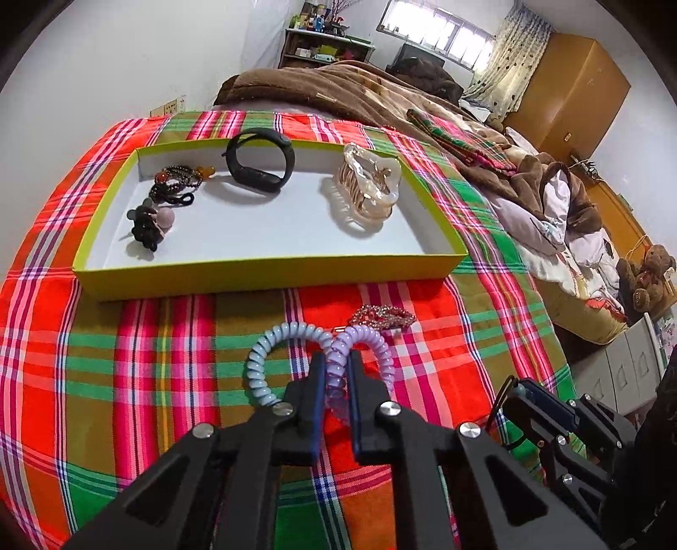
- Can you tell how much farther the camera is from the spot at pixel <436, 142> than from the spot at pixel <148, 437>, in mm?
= 471
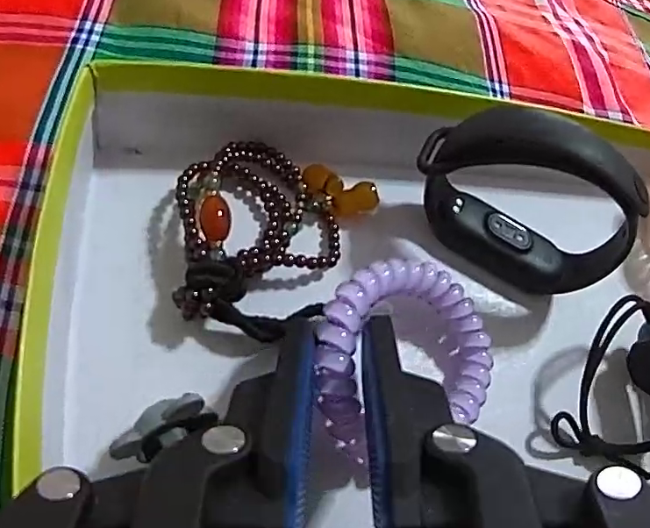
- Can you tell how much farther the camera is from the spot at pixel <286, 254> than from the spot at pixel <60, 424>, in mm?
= 36
